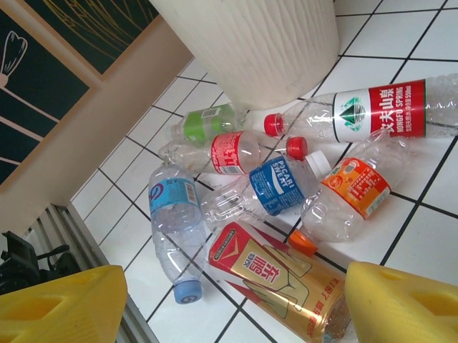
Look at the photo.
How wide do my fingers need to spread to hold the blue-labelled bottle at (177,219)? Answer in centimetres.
About 6.5 centimetres
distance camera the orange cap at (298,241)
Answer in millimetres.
About 295 millimetres
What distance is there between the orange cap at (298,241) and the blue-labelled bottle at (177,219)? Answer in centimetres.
About 15.2 centimetres
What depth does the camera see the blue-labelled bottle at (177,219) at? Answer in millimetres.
About 357 millimetres
